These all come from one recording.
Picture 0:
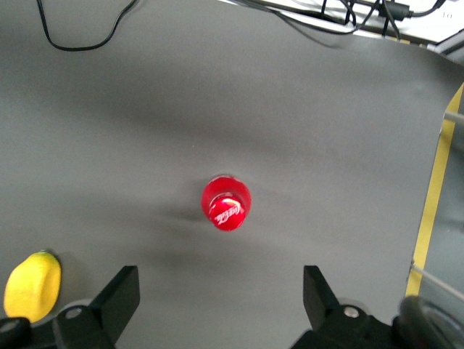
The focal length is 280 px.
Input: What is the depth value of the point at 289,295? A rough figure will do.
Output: about 16 inches
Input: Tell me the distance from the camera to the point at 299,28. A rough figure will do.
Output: about 15 inches
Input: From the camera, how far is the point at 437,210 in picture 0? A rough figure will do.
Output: about 46 inches
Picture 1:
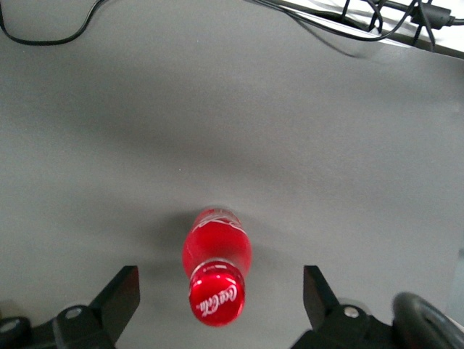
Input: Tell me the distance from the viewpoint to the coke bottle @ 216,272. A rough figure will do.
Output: about 5 inches
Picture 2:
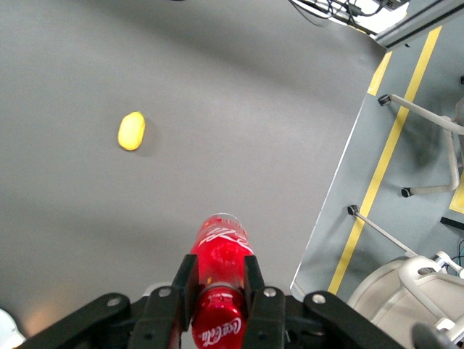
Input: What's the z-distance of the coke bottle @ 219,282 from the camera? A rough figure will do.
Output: about 5 inches
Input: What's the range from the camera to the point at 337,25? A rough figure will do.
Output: about 27 inches
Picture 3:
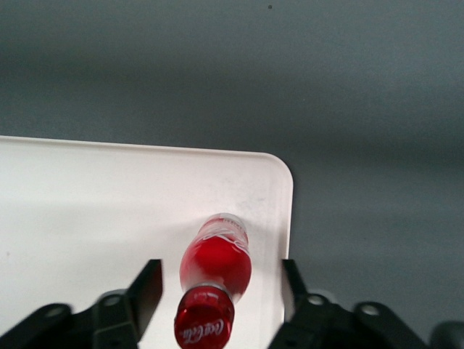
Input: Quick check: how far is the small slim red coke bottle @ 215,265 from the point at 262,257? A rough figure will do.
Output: about 5 inches
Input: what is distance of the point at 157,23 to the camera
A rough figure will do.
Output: about 12 inches
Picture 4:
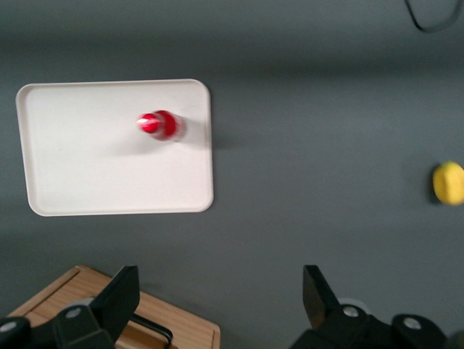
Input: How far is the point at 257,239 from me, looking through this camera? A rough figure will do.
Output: about 23 inches
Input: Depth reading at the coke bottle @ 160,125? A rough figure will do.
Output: about 17 inches
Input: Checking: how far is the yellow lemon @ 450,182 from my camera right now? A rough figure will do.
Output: about 22 inches
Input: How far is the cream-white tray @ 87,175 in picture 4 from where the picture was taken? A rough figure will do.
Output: about 22 inches
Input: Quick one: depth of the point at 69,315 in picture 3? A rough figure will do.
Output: about 4 inches
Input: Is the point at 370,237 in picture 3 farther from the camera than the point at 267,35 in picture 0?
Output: no
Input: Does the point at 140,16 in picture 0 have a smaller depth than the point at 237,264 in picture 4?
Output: yes
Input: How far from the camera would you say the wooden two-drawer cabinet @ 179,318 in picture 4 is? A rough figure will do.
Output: about 23 inches
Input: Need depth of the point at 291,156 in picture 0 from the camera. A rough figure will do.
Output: about 16 inches
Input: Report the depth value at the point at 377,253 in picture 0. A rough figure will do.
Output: about 16 inches
